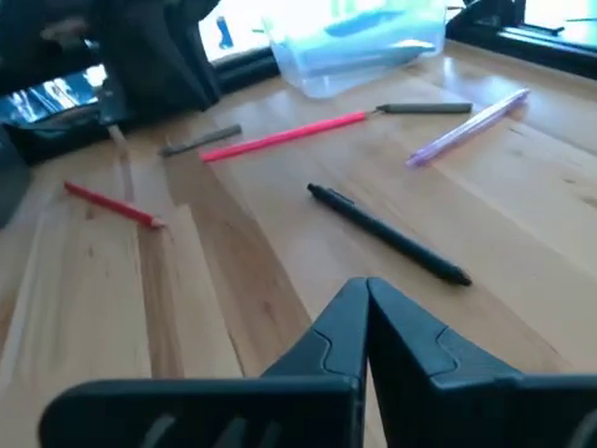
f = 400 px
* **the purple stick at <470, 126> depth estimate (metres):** 0.32
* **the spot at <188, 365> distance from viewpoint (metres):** 0.22
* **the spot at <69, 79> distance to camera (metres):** 0.78
